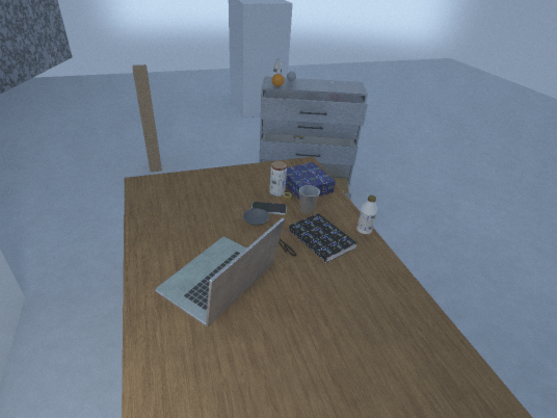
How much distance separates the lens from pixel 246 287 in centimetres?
119.4

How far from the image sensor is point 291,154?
2.578 metres

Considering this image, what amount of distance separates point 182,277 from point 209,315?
22.9cm

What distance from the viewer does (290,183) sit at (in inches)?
66.51

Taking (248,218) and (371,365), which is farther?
(248,218)

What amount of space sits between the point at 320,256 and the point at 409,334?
1.281ft

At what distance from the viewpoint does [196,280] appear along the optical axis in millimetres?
1210

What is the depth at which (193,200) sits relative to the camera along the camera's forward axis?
1.603 meters

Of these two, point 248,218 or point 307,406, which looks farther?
point 248,218

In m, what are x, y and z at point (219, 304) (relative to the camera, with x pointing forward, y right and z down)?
(1.064, -0.170, 0.274)

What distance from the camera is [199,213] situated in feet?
5.007

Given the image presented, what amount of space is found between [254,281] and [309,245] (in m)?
0.272

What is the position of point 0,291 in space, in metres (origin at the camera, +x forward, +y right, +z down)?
(1.645, -1.268, 0.377)

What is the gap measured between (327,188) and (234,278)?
0.769 m

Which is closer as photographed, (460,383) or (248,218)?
(460,383)

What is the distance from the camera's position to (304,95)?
2.565m

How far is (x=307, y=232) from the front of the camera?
1.428 meters
